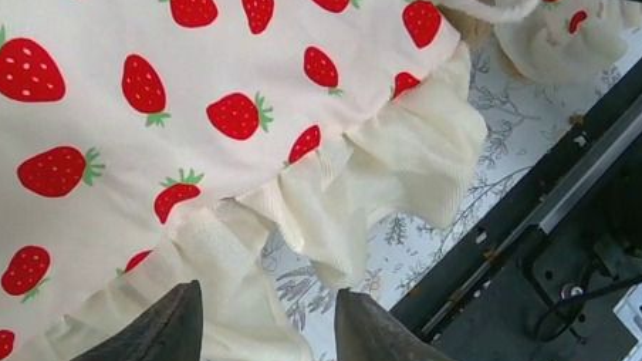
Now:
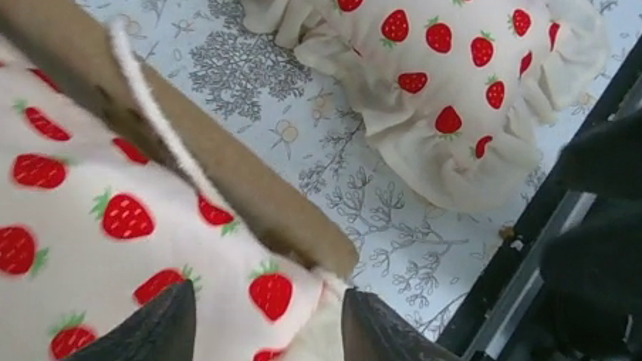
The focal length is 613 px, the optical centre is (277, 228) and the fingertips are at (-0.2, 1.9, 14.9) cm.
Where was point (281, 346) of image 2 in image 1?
[421, 74]
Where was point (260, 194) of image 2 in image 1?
out of view
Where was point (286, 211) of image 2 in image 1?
out of view
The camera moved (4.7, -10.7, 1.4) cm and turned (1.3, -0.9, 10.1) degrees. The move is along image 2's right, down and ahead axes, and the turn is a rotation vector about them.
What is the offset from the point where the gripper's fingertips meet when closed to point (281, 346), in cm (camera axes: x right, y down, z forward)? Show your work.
Match in image 1: (421, 74)
Lens distortion: small
Corrected for the turn = (421, 74) rotated by (-1.3, 0.9, -10.1) degrees = (402, 65)
Disparity in y = 65 - 346 = -281 px
Pixels from centre = 65 - 228 = -163 px
Depth = (focal length * move down - pixels from centre * move ahead) / disparity = (613 * (-10.7) - (-163) * 1.4) / (-281) = (-6559.1 - (-228.2)) / (-281) = -6330.9 / (-281) = 22.5 cm
Right of the camera = (x - centre x) * depth / focal length = (281 - 277) * 22.5 / 613 = 0.1 cm
Down from the camera = (y - centre y) * depth / focal length = (346 - 228) * 22.5 / 613 = 4.3 cm
Offset = (right, down, depth) - fingertips = (0.1, 4.3, 22.5) - (-0.2, 1.9, 14.9) = (0.3, 2.4, 7.6) cm
Between the fingers? no
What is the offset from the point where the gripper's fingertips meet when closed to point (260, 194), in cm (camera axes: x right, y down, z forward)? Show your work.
Match in image 1: out of view, so can't triangulate
Estimated depth ~ 22.1 cm
Right of the camera = (x - centre x) * depth / focal length = (260 - 277) * 22.1 / 613 = -0.6 cm
Down from the camera = (y - centre y) * depth / focal length = (194 - 228) * 22.1 / 613 = -1.2 cm
Offset = (right, down, depth) - fingertips = (-0.6, -1.2, 22.1) - (-0.2, 1.9, 14.9) = (-0.4, -3.1, 7.2) cm
Between the fingers? no
